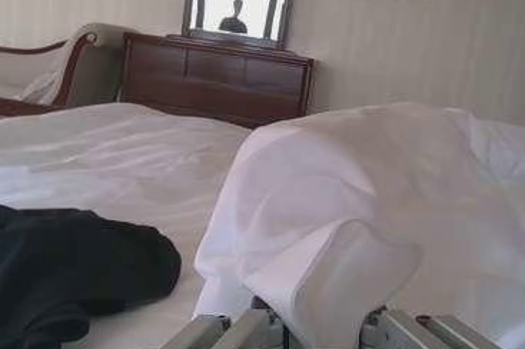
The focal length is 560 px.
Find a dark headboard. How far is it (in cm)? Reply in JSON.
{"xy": [235, 83], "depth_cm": 335.9}
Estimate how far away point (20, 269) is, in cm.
51.1
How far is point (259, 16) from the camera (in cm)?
371.1
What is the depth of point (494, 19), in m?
3.594
